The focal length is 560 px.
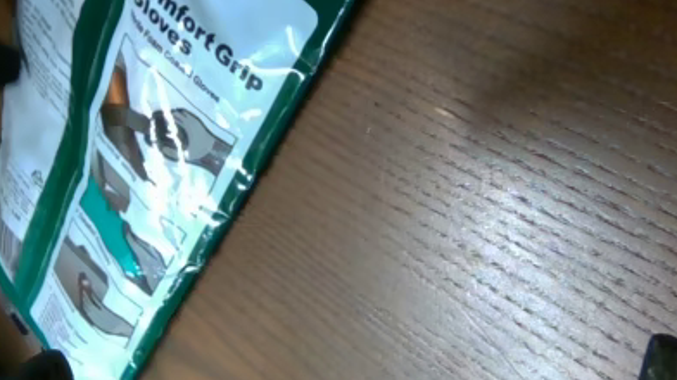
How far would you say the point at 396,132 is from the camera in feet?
0.470

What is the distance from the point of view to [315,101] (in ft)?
0.513

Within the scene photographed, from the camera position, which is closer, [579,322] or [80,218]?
[579,322]

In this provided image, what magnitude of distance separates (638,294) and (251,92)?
0.365 feet

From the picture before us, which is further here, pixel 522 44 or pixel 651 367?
pixel 522 44

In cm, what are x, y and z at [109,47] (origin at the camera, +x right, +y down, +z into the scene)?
(-7.7, -4.8, 18.9)

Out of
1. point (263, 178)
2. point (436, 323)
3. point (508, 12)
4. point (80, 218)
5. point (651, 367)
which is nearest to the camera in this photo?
point (651, 367)

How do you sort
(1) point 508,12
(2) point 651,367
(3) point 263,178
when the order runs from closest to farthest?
(2) point 651,367 < (1) point 508,12 < (3) point 263,178

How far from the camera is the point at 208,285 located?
0.699 ft

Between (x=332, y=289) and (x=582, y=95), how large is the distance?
3.68 inches

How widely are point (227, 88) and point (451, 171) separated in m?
0.072

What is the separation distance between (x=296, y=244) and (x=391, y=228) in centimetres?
3.7

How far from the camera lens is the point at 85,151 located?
0.215 meters

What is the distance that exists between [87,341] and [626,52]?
0.844 ft

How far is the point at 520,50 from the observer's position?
0.119 meters

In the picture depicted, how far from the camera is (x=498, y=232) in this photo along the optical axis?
13.4cm

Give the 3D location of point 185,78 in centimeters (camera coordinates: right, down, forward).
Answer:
(-4.7, -3.4, 17.2)

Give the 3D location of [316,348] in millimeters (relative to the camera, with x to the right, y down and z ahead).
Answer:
(-7, 52, 186)

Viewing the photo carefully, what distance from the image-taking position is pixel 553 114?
0.389 ft

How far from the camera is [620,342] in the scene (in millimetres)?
123

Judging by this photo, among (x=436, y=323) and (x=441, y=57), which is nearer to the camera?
(x=441, y=57)

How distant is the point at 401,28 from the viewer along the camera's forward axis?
0.440 feet

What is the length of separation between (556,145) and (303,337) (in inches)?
4.25
